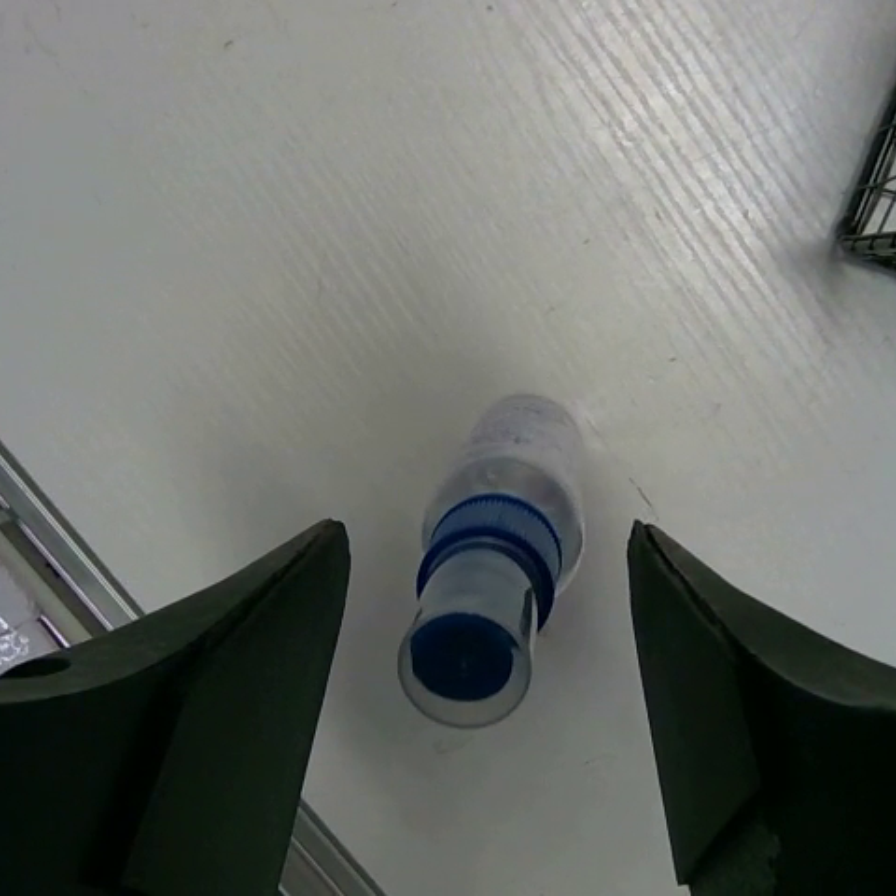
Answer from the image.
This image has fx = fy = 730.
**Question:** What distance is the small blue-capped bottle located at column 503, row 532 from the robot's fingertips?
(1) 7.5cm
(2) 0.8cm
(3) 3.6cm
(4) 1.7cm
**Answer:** 3

